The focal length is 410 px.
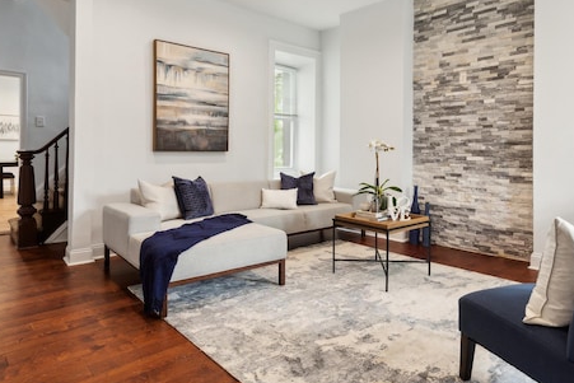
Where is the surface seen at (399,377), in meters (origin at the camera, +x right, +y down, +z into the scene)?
(0.54, 0.89, 2.03)

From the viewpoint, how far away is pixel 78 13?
390cm

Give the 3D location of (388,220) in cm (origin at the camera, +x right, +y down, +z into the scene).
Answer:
(89, 25, 356)

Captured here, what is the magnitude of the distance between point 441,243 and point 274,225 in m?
2.04

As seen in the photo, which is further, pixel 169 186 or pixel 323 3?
pixel 323 3

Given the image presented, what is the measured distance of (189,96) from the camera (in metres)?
4.80

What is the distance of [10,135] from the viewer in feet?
34.0

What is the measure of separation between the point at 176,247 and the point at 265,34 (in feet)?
12.0

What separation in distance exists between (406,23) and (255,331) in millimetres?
3987

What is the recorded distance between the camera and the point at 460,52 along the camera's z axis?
445 cm

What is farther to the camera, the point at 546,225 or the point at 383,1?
the point at 383,1

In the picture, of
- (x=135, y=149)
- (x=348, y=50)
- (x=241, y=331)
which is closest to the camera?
(x=241, y=331)

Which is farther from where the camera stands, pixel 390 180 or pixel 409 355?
pixel 390 180

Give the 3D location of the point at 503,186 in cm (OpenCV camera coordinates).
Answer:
(226, -6, 420)

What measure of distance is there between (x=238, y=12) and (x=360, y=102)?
6.43 feet

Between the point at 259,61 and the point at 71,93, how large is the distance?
2371 millimetres

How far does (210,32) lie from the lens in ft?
16.4

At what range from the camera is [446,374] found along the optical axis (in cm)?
204

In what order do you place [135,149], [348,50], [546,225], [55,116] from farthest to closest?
1. [55,116]
2. [348,50]
3. [135,149]
4. [546,225]

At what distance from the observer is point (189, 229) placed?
3.41 metres

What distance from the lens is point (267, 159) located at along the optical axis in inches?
223

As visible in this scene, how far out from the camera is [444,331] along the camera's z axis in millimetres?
2511

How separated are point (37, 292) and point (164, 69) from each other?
255 cm
